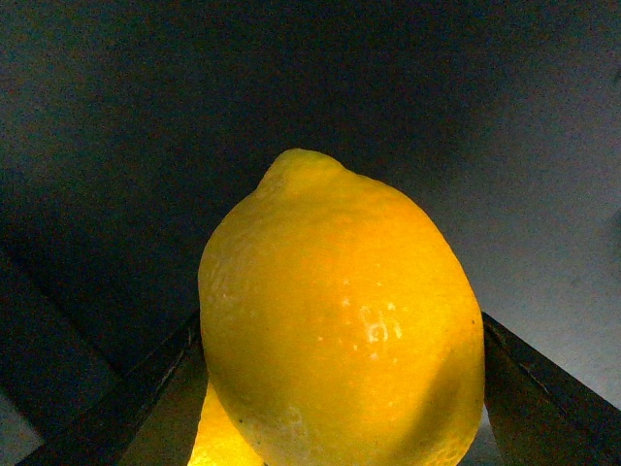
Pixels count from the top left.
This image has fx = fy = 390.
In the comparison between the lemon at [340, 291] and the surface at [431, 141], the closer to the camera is the lemon at [340, 291].
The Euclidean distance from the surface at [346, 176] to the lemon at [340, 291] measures 1 inch.
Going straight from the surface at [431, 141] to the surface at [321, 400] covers 4 inches.
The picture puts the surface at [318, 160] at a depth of 4 inches.
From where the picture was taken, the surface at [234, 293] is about 3 inches away.
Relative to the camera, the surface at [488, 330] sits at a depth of 3 inches.
